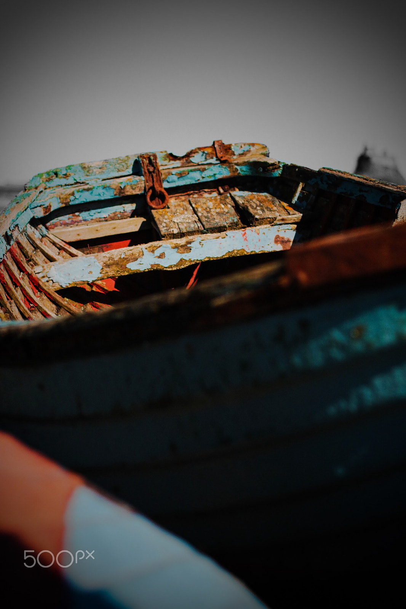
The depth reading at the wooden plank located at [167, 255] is one hundred sixty-one centimetres.
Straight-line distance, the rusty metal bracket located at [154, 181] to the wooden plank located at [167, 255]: fifty-one centimetres.
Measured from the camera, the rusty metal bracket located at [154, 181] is one hundred ninety-three centimetres away.
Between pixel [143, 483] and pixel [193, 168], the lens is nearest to pixel [143, 483].
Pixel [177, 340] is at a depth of sixty-six centimetres.
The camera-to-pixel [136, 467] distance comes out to seventy-six centimetres.
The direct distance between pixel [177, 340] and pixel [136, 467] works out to twenty-eight centimetres.
